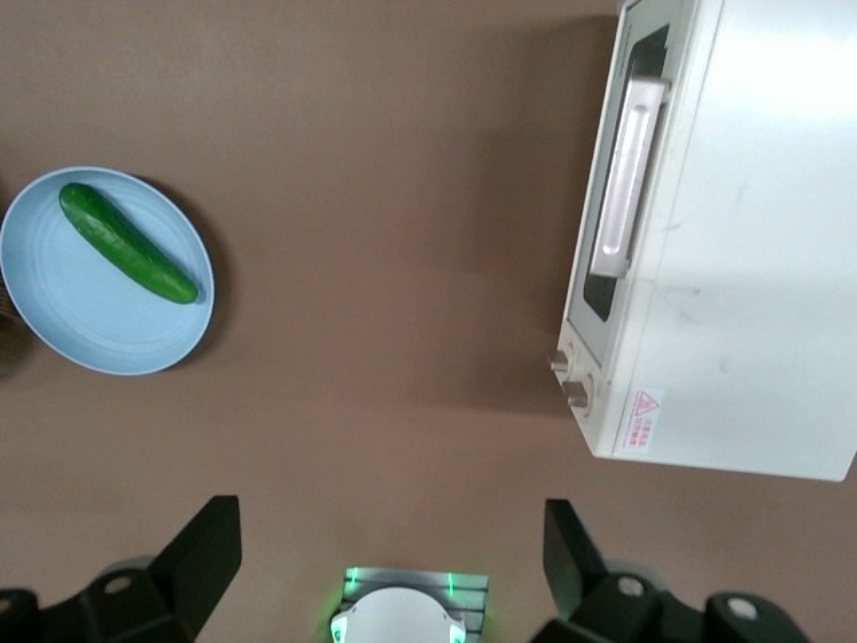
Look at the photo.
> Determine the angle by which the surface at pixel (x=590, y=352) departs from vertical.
4 degrees
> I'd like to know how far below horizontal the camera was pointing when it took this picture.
71 degrees
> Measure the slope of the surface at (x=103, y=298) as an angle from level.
1 degree
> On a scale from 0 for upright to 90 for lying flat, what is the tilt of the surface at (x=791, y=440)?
89 degrees
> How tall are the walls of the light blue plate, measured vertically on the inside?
1.9 cm
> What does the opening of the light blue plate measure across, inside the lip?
20.8 cm
